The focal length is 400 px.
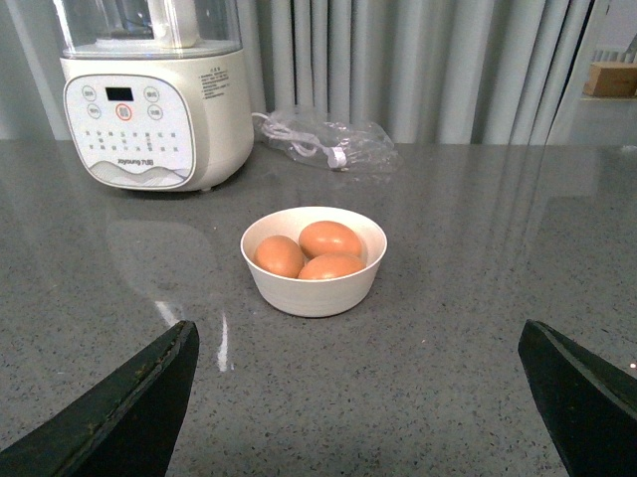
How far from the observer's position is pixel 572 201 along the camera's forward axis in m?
0.515

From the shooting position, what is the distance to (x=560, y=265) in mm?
380

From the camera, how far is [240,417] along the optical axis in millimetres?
237

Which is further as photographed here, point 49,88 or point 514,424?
point 49,88

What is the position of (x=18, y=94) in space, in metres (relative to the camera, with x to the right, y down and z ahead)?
(-0.562, -0.278, 0.732)

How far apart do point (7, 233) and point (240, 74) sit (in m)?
0.334

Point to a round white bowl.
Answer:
(314, 288)

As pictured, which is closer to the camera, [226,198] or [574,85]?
[226,198]

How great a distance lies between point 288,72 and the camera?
0.665 m

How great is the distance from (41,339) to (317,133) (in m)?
0.484

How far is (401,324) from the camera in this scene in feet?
1.014

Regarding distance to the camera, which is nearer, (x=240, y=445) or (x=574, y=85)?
(x=240, y=445)

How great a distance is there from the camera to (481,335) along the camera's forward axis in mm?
298

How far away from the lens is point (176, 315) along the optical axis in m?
0.318

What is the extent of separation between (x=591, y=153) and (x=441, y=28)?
34.0cm

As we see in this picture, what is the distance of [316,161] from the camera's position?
0.629 m

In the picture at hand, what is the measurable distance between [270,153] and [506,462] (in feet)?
1.889

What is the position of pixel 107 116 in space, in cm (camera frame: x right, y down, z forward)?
(-24.0, -14.4, 44.6)
